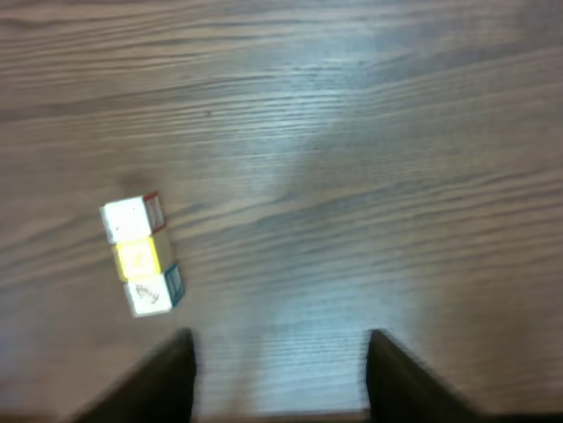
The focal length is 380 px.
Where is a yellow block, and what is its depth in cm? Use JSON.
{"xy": [143, 254], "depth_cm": 28.5}
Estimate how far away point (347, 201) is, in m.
0.293
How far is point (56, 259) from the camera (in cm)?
32.7
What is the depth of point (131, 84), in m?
0.292
